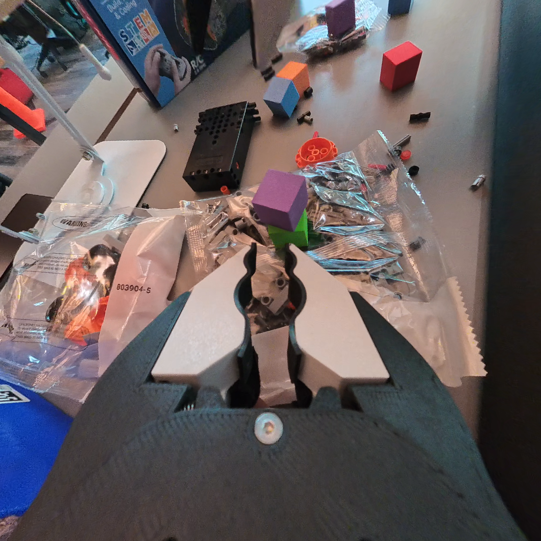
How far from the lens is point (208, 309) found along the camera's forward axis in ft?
0.280

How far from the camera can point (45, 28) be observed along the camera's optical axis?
2588 millimetres

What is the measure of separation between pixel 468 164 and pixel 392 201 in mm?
69

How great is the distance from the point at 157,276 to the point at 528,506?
0.257m

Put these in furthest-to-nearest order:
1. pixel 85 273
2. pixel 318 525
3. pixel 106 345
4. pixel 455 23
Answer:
pixel 455 23
pixel 85 273
pixel 106 345
pixel 318 525

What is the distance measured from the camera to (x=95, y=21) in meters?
0.259

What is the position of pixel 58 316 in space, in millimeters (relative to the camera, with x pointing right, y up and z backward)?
(-203, -44, -217)

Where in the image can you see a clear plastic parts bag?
(360, 234)

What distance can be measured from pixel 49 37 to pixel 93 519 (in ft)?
16.033

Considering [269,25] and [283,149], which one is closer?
[269,25]

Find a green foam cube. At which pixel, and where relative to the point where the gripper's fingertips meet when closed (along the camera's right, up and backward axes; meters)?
(290,234), offset (0.013, 0.009, -0.003)

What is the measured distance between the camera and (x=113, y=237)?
0.776ft

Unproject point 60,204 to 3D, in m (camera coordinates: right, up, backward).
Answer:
(-0.251, 0.079, -0.272)

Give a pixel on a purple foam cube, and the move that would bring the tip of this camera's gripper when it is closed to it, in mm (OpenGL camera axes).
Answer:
[280,204], offset (6, 23, 21)

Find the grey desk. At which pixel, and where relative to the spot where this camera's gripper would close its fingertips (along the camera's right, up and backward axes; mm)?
(456, 96), offset (172, 145, -58)

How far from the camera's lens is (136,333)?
0.608 feet

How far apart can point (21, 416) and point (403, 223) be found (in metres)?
0.322

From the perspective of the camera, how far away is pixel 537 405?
0.359 feet

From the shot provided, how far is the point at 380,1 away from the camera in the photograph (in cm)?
29.7

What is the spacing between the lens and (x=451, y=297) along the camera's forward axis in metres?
0.116

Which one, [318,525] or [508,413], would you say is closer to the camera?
[318,525]
